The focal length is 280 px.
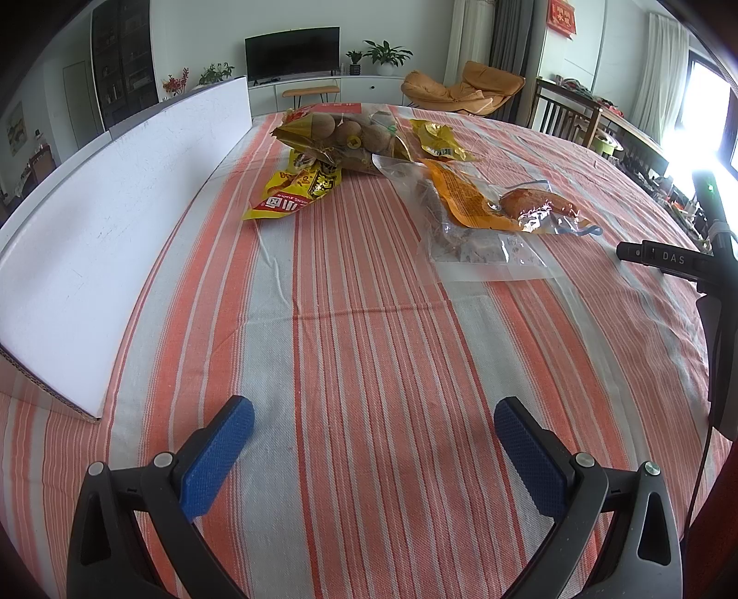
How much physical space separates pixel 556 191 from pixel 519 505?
1.079 feet

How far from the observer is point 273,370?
12.1 cm

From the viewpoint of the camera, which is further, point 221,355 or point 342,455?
point 221,355

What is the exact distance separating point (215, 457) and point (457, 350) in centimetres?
11.2

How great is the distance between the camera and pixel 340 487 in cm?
9.3

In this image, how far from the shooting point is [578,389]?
118mm

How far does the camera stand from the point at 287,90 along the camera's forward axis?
5.899ft

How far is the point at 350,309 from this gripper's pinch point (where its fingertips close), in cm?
4.2

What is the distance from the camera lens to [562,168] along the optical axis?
1.067ft

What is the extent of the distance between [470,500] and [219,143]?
0.39 meters

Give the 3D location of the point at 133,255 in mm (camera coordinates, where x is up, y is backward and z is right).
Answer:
(41, -135, -159)

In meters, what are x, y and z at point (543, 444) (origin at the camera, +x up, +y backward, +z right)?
(-0.038, -0.067, 0.051)

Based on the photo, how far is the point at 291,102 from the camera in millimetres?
1910

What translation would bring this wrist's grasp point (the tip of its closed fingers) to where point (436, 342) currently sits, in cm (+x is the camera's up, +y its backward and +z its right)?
(2.2, -0.3, 3.0)

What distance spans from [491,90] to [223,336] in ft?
7.63

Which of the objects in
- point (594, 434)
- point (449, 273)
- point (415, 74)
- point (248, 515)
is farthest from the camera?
point (415, 74)

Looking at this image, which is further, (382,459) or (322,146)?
(322,146)

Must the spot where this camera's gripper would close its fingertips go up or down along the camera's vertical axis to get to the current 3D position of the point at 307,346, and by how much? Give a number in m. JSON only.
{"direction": "up", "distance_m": 0.021}

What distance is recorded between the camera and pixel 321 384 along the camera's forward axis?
11.9cm

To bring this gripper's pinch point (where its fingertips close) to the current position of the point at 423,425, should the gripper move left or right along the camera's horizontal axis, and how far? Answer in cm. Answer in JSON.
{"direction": "right", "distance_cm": 2.1}

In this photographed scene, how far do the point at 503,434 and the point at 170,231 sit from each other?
0.857 feet

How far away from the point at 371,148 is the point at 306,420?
0.686 ft

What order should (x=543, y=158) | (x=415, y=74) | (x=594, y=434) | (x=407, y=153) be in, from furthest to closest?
1. (x=415, y=74)
2. (x=543, y=158)
3. (x=407, y=153)
4. (x=594, y=434)

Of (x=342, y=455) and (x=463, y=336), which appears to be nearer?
(x=342, y=455)

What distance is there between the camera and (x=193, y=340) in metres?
0.13

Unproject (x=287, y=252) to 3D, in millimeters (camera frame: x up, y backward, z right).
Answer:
(40, -169, -53)

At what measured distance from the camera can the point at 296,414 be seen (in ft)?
0.36
